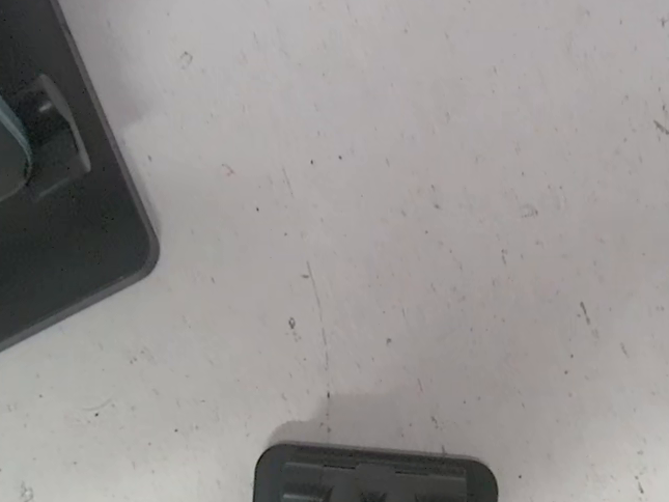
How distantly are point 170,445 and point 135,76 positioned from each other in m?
0.11

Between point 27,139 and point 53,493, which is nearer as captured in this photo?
point 27,139

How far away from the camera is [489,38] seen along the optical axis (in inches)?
8.70

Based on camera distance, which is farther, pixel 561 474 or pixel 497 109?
pixel 497 109

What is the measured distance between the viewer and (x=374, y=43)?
224 millimetres

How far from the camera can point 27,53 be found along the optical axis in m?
0.22

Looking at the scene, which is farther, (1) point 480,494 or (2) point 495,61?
(2) point 495,61

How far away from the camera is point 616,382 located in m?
0.20

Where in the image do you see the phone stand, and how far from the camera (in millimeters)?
[372, 491], 178 millimeters

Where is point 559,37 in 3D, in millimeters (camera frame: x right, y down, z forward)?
(66, -55, 219)

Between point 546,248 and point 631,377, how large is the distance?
0.140 feet

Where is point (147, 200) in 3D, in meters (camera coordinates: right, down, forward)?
(-0.056, -0.012, 0.221)

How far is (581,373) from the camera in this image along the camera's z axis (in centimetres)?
20.0

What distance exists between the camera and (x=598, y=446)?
0.642 ft

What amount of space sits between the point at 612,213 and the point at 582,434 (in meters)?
0.06

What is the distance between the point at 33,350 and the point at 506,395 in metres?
0.15

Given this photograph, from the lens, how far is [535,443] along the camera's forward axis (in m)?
0.20

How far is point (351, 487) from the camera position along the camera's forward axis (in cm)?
17.8
